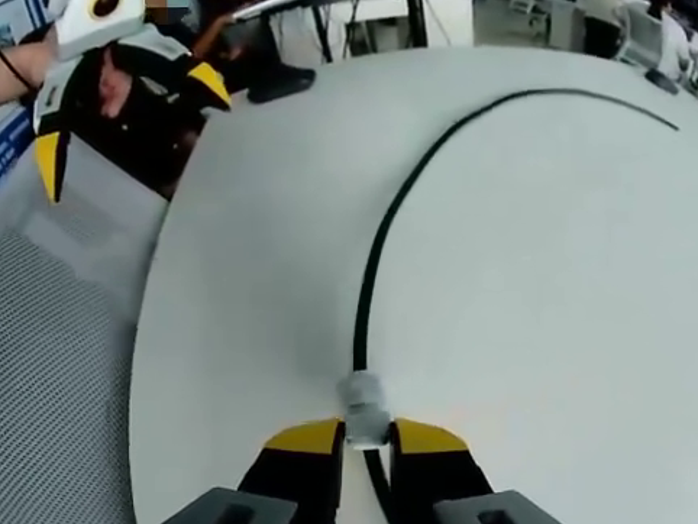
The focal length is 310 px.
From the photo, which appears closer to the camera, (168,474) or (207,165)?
(168,474)

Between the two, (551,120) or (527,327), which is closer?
(527,327)

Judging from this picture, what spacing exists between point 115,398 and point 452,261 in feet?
0.846

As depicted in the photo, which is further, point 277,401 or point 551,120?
point 551,120

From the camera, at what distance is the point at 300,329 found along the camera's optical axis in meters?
0.163

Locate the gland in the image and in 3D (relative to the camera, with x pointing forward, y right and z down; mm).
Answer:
(364, 407), at (107, 6, 55)

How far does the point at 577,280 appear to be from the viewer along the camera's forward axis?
0.145 metres

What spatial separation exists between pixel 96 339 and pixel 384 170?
0.269 meters

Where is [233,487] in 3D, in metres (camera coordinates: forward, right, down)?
(0.115, -0.059, 0.112)

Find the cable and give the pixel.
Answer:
(378, 246)

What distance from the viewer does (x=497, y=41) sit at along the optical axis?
2.486 meters

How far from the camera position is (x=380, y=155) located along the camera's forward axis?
243 millimetres

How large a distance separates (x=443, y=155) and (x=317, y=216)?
4.49 inches

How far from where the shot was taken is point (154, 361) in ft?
0.547

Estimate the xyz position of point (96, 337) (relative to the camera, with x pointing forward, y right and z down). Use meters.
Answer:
(0.175, -0.201, 0.058)

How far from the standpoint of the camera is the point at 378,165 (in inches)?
9.25

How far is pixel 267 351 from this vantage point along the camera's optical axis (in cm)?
15.9

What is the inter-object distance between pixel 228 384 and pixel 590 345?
20.0cm

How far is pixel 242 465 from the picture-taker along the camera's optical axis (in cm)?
12.2
